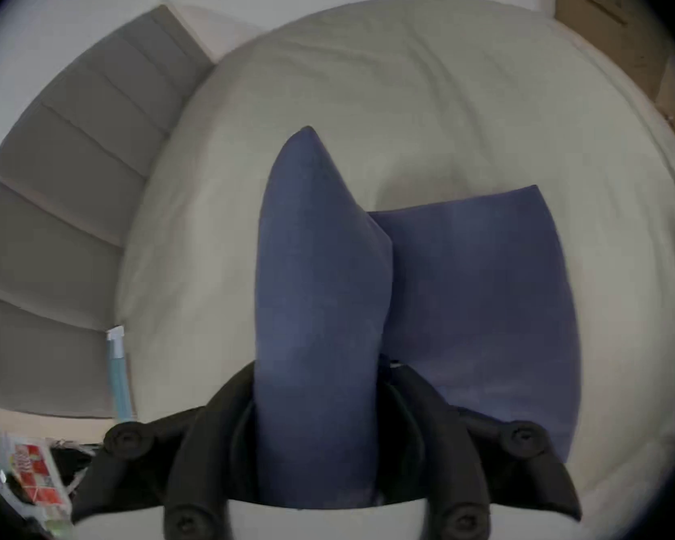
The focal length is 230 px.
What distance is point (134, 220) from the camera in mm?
330

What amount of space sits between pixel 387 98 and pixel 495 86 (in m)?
0.140

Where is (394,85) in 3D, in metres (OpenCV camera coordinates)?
(0.073, -0.222, 0.213)

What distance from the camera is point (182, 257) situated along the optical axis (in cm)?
24.8

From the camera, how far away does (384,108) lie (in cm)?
20.7

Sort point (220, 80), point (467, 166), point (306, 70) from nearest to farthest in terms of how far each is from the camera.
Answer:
point (467, 166) < point (306, 70) < point (220, 80)

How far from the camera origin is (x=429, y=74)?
0.667 feet

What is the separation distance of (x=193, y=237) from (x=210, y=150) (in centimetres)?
16.6

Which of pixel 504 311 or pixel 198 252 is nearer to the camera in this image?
pixel 504 311

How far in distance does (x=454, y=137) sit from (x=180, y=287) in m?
0.338

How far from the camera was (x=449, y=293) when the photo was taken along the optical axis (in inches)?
5.62

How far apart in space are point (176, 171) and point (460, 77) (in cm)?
48.0

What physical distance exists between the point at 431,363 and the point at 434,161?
160 mm

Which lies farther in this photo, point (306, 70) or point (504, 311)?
point (306, 70)

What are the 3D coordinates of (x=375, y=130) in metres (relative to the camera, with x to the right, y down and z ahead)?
(0.040, -0.140, 0.202)

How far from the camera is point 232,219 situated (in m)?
0.232

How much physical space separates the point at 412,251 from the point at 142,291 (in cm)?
37.2

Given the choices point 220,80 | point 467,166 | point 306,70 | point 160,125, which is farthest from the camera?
point 220,80

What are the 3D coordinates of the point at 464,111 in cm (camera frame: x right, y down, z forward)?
(13.3, -15.9, 17.5)

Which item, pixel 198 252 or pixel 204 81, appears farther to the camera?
pixel 204 81

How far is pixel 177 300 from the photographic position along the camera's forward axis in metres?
0.231

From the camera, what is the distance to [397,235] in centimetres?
16.4

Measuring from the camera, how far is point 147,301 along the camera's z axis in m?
0.255
